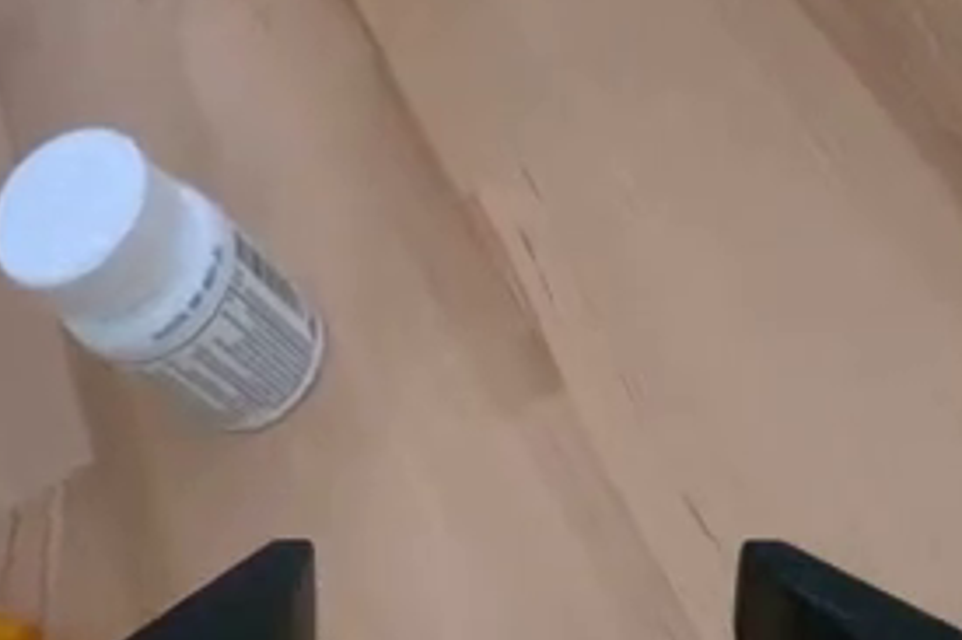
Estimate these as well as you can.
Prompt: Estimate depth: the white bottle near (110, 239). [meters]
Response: 0.262 meters from the camera.

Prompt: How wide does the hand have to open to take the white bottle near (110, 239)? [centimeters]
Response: Just about 4.6 centimeters.

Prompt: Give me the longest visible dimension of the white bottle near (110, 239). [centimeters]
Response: Estimated 10.1 centimeters.

